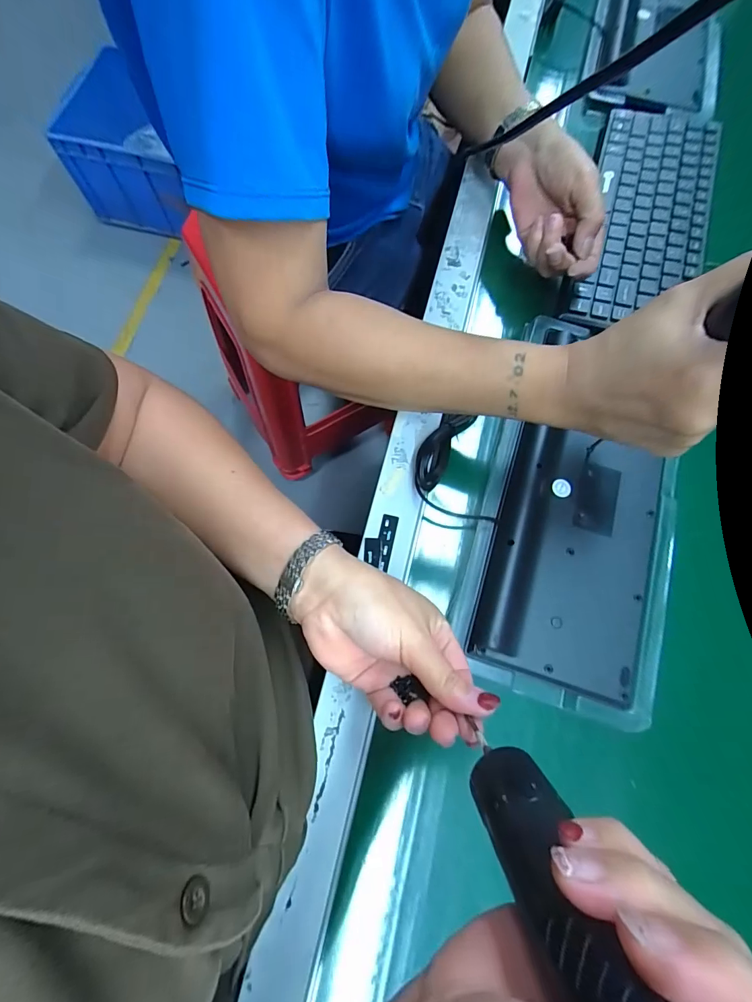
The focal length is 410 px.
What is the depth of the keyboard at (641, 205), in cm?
42.4
